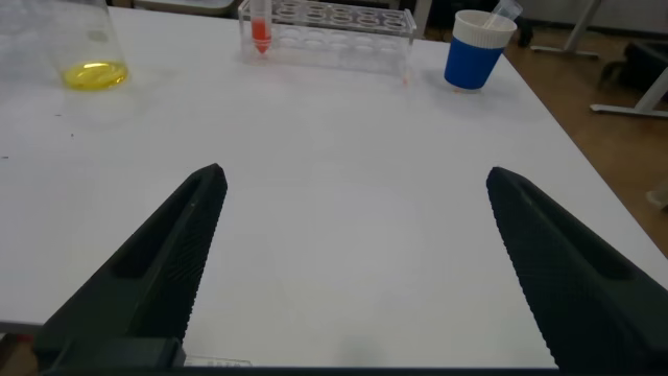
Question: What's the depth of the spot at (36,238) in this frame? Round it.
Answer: 25 centimeters

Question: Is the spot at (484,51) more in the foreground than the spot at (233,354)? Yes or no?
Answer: No

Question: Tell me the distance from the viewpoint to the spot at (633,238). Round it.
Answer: 31 centimeters

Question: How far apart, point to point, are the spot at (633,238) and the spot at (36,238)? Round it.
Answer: 51 centimeters

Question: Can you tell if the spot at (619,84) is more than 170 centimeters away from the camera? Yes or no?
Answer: Yes

